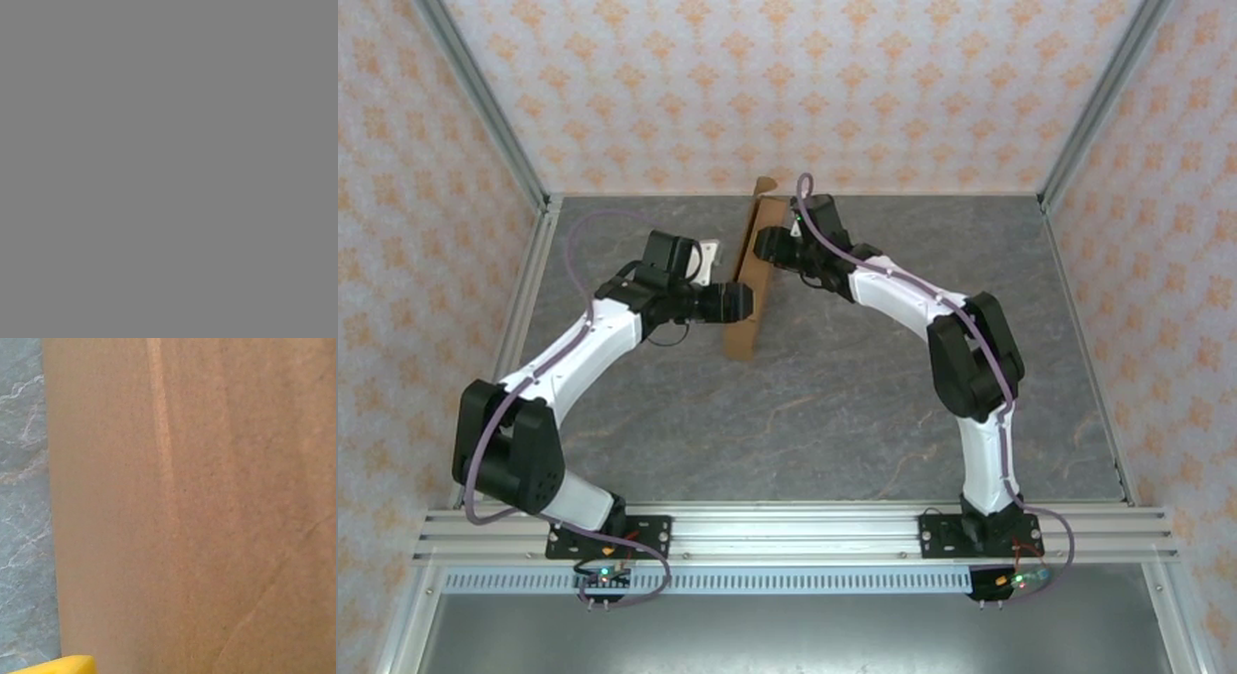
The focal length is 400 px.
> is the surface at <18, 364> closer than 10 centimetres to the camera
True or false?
false
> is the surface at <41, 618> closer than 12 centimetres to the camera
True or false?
false
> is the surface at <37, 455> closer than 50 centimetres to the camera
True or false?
true
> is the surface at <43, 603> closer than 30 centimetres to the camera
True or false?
true
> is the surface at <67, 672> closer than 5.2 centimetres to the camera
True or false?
false
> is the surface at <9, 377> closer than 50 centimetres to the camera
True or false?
true
